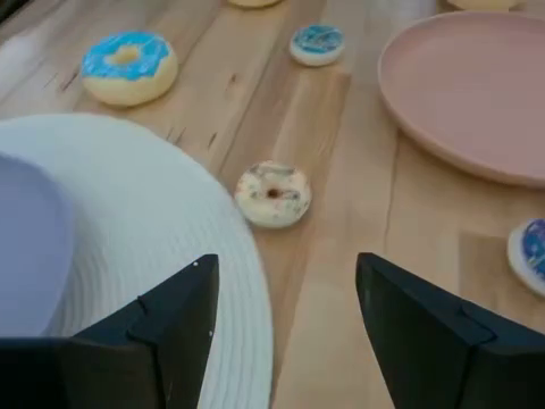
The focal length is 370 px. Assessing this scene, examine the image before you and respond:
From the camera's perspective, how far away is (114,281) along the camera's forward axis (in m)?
0.211

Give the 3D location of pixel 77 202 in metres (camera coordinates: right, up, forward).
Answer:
(-0.134, 0.001, 0.246)

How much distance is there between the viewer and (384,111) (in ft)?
0.982

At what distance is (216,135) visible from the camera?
28.6 centimetres

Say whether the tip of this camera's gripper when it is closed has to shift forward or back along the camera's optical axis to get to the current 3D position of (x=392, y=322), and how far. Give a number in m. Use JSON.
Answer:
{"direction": "back", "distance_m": 0.026}

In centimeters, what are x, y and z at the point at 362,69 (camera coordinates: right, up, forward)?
(8.0, 12.0, 33.3)

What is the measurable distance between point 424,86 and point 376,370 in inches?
8.83

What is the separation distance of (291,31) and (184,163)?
0.651ft

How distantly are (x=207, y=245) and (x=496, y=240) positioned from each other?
177 millimetres

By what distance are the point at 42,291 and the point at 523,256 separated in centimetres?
27.1

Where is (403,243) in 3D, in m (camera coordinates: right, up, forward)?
(0.080, -0.024, 0.228)

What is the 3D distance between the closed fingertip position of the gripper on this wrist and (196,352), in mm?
38

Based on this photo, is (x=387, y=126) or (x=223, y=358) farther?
(x=387, y=126)

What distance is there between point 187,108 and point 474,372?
29.0 centimetres

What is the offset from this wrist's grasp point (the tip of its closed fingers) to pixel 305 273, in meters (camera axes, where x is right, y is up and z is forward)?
(0.014, -0.020, 0.107)

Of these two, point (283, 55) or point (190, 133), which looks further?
point (283, 55)

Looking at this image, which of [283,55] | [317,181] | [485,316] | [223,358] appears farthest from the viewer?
[283,55]

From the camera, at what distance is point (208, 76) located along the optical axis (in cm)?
33.2

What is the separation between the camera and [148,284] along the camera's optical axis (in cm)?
21.0

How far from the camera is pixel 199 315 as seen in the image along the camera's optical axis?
0.083 meters

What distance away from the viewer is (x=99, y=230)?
0.763 feet

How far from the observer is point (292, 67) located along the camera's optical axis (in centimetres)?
33.7

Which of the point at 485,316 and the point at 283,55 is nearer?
the point at 485,316

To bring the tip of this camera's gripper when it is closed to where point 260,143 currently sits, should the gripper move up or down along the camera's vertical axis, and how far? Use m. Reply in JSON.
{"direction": "up", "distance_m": 0.066}

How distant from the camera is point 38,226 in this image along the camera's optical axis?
22.7 centimetres

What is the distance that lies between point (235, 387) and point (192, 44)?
318 millimetres

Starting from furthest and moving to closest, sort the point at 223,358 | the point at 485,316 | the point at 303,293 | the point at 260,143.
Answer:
the point at 260,143
the point at 303,293
the point at 223,358
the point at 485,316
